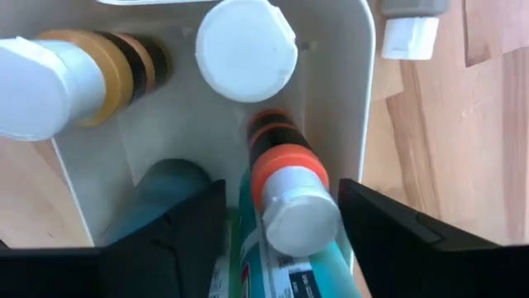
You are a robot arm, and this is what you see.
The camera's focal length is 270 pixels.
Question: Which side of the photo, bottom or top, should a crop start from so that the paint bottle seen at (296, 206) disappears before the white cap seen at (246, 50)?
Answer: Bottom.

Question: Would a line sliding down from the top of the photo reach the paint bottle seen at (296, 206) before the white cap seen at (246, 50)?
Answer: No.

